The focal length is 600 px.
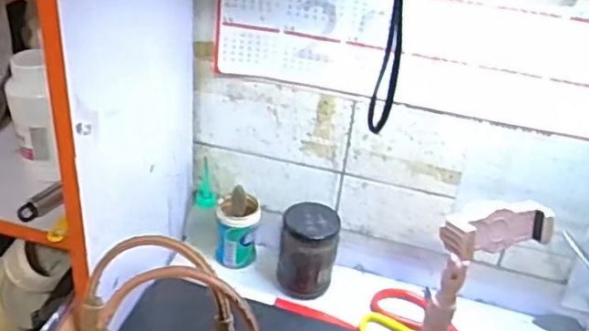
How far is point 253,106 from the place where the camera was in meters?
0.710

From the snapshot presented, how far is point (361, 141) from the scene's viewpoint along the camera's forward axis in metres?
0.696

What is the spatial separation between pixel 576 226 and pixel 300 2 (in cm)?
38.7

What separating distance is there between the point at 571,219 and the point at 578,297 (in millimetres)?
103

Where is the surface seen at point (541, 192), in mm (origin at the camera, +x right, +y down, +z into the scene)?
(265, 29, 664)

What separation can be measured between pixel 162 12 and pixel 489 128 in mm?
354

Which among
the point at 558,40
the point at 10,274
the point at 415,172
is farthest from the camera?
the point at 415,172

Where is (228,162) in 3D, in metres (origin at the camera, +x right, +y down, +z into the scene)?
(-0.084, -0.004, 0.757)

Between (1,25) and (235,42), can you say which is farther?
(235,42)

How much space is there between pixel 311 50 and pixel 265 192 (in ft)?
0.654

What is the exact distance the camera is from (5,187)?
1.926ft

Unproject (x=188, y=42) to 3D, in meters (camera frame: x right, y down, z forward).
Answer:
(-0.117, -0.136, 0.659)

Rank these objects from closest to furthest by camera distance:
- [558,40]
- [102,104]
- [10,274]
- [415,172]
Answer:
[102,104], [10,274], [558,40], [415,172]

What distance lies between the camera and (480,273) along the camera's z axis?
736 mm

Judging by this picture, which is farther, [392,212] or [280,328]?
[392,212]

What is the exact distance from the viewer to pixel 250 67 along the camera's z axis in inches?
26.79

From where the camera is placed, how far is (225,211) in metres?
0.703

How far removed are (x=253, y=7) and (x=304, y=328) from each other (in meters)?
0.345

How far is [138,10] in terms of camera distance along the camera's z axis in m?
0.537

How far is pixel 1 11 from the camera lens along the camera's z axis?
1.914 ft

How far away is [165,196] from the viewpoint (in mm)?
687

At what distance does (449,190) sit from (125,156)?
14.21 inches

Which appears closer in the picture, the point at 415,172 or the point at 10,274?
the point at 10,274
